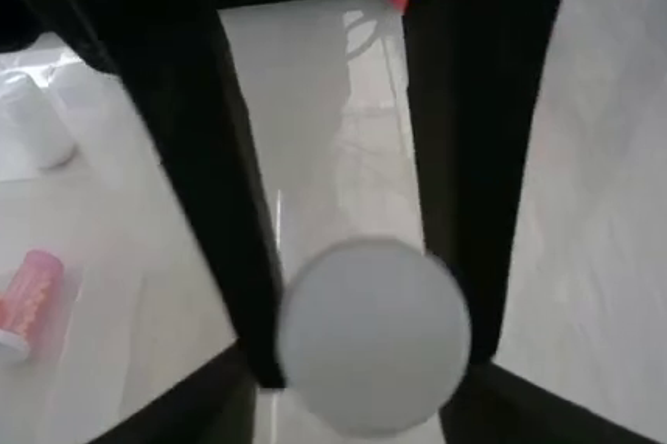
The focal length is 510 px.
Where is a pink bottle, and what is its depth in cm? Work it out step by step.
Pixel: (8, 334)
Edge pixels: (5, 296), (43, 320)
Size in the image = sqrt((43 - 5)^2 + (320 - 296)^2) = 45 px
Real size ≈ 2.4 cm
Depth = focal length * real size / size in the image = 510 * 2.4 / 45 = 27.2 cm
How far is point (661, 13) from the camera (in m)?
0.375
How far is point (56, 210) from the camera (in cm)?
34.1
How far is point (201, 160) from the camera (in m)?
0.065
